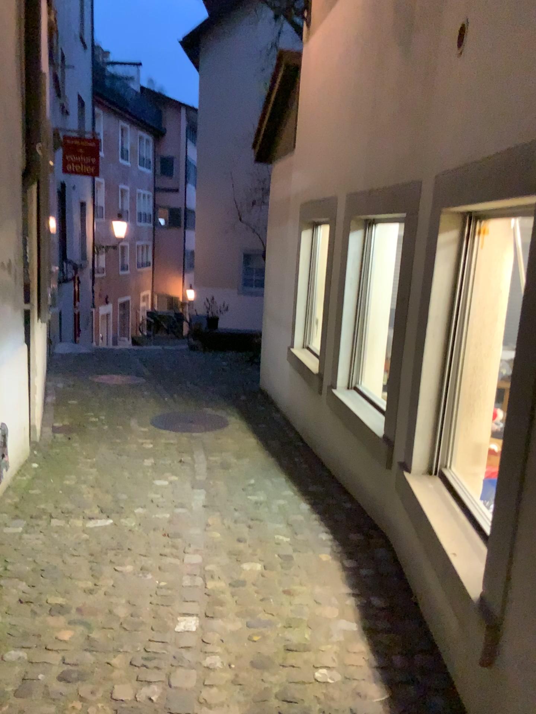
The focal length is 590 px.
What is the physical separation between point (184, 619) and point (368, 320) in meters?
2.18

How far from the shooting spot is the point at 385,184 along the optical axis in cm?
316

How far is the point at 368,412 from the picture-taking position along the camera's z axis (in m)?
3.41

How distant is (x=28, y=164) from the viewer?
3.78 metres

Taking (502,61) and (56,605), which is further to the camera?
(56,605)

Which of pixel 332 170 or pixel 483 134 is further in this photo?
pixel 332 170

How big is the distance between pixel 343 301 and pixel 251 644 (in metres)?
2.51

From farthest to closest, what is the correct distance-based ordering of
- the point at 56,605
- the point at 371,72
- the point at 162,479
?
the point at 162,479 → the point at 371,72 → the point at 56,605

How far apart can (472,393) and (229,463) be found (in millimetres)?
2020

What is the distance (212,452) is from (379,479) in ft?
5.14

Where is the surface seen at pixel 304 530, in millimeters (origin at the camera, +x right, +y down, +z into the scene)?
(193, 936, 3029)

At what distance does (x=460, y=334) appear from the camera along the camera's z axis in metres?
2.56

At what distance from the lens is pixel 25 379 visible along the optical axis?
3934 mm

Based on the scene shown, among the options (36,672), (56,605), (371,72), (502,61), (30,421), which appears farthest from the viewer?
(30,421)

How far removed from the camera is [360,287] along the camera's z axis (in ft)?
12.9

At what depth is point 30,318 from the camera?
3912 mm

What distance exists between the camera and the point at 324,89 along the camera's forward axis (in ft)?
14.8

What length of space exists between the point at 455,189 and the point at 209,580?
188 cm

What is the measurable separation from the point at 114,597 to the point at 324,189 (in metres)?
3.20

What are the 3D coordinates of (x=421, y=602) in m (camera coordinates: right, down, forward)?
(0.61, 1.01, 2.32)

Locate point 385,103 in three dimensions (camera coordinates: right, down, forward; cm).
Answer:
(64, -133, 316)

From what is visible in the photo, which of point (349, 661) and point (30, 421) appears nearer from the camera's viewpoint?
point (349, 661)

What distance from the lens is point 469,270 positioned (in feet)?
8.23
